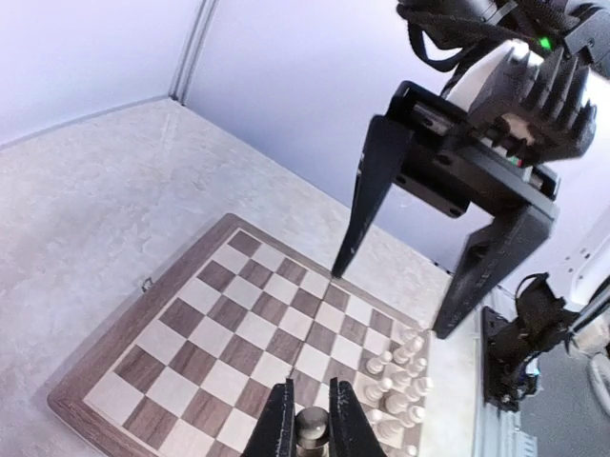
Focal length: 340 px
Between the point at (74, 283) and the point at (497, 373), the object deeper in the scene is the point at (497, 373).
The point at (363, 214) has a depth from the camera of 14.7 cm.
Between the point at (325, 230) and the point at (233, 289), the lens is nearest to the point at (233, 289).
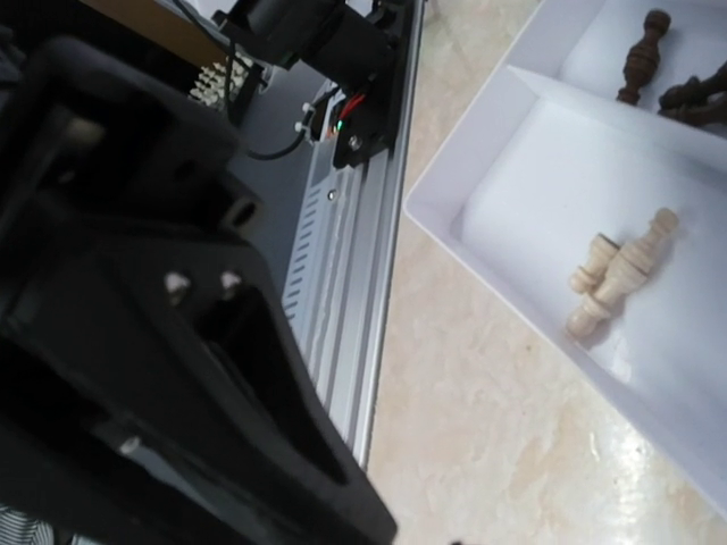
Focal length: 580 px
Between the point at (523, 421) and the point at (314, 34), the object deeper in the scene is the point at (314, 34).
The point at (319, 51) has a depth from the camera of 45.7 cm.
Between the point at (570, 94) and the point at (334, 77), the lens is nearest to the point at (570, 94).
